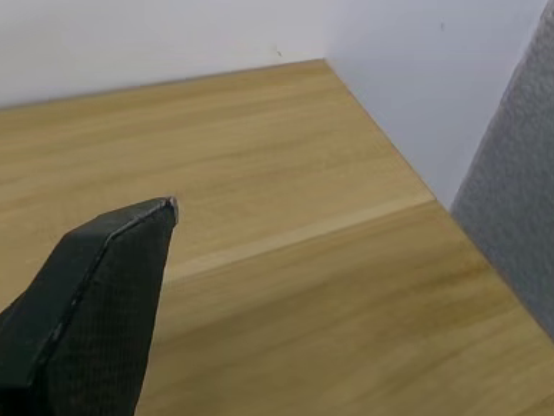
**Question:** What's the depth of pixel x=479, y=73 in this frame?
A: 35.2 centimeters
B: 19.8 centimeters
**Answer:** A

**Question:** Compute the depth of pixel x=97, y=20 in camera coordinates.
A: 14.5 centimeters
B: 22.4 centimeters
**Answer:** B

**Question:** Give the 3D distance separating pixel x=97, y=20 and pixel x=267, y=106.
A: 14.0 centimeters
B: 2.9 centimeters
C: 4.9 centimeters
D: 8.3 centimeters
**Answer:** D

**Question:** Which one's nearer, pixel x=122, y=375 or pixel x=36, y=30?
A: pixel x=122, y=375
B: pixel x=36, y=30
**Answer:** A

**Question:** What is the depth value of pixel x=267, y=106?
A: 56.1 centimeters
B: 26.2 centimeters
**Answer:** B

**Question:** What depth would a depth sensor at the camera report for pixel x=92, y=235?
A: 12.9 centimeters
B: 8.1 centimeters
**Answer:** B

